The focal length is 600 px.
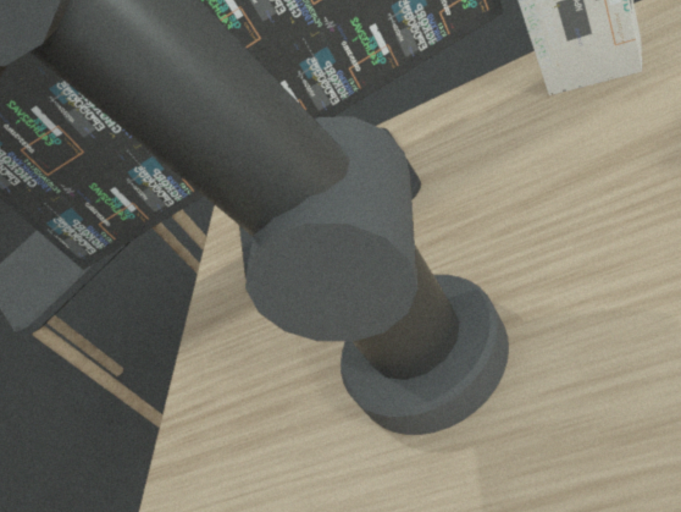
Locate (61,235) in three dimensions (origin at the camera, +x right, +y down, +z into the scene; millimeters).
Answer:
(-301, -22, 655)

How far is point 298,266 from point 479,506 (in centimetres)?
19.3

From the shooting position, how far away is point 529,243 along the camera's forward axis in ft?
1.649

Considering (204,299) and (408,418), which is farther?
(204,299)

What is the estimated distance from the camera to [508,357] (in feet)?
1.434

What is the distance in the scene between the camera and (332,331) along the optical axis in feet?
1.203

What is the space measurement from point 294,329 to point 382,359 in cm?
7.9

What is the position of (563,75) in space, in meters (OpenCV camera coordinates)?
(0.228, -0.185, 0.608)

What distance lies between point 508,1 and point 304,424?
2.122 m

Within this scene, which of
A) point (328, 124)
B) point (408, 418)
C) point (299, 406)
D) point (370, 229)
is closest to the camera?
point (370, 229)

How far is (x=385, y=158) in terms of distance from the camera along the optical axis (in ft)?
1.201

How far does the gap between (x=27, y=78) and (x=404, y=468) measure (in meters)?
0.476

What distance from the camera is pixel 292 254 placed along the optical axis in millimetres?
324

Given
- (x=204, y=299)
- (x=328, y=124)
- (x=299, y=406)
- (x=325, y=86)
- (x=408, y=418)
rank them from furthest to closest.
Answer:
(x=204, y=299), (x=325, y=86), (x=299, y=406), (x=408, y=418), (x=328, y=124)

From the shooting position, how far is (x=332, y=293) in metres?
0.344

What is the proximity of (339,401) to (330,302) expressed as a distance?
16.8cm

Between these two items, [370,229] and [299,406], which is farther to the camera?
[299,406]

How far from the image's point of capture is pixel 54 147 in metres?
0.600

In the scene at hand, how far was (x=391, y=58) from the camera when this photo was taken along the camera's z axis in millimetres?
613

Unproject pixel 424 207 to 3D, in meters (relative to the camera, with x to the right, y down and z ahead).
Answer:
(0.085, -0.050, 0.607)

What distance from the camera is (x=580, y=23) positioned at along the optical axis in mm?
564

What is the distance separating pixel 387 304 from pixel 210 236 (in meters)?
0.485

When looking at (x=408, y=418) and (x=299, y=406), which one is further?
(x=299, y=406)
